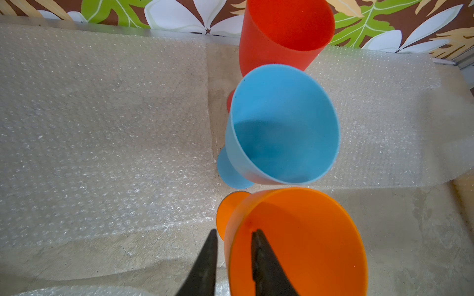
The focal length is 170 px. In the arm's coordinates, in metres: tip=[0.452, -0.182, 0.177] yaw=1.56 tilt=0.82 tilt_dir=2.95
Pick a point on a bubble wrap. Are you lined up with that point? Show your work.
Bubble wrap: at (107, 160)
Where the gripper would land if lowered straight down: (235, 239)
Gap right in the image ≈ -0.157 m
Gap up in the image ≈ 0.075 m
Image right, in the arm's axes = (cos(yaw), sin(yaw)) = (cos(1.56), sin(1.56)) = (0.011, 1.000)
Image up, in the arm's axes = (-sin(yaw), cos(yaw)) = (-1.000, 0.011)
Move = gap right * image right + gap up * image up = -0.157 * (0.011, 1.000) + 0.075 * (-1.000, 0.011) = (-0.077, -0.156) m
Target = tip + move = (0.452, -0.182) + (-0.077, -0.156) = (0.375, -0.338) m
Distance to move = sqrt((-0.077)^2 + (-0.156)^2) = 0.174 m
Lined up (within 0.02 m)? 0.174 >= 0.02, so no
